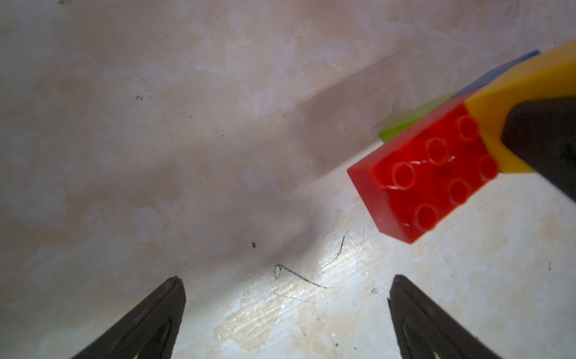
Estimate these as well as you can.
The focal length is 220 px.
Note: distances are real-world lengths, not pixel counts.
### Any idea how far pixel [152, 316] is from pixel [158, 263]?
The 3D distance between pixel [152, 316] and pixel [158, 263] comes to 0.050 m.

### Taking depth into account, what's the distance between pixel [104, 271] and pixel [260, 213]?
A string stretched from pixel [104, 271] to pixel [260, 213] would measure 0.086 m.

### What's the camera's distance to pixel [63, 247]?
Measured from the camera, pixel [63, 247] is 0.110 m away.

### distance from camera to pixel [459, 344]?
The distance between the lens and pixel [459, 344] is 0.064 m.

